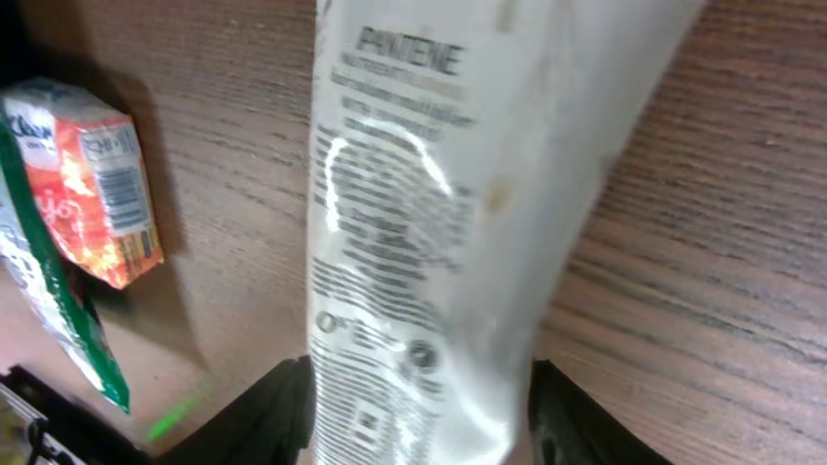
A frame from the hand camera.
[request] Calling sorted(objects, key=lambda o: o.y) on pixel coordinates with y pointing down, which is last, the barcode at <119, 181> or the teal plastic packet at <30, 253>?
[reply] the teal plastic packet
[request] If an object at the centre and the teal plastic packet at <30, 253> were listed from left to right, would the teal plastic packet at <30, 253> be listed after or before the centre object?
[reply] before
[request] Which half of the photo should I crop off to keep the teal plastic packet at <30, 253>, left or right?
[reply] right
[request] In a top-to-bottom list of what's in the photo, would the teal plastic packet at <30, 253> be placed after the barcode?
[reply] yes
